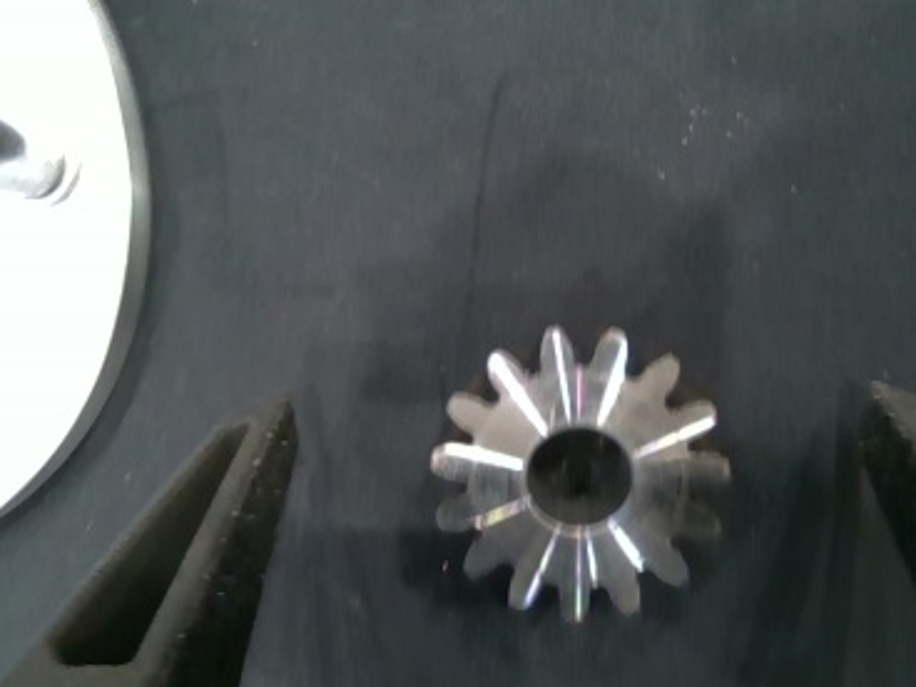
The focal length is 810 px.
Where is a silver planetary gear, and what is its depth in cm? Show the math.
Pixel: (586, 501)
Opposite edges: (436, 475), (728, 475)
Size in pixels = 728 − 436 = 292 px
Physical size ≈ 4.4 cm
Depth = focal length × physical size ÷ size in pixels = 810 × 4.4 ÷ 292 = 12.2 cm
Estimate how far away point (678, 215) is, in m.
0.132
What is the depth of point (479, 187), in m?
0.133
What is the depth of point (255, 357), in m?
0.141
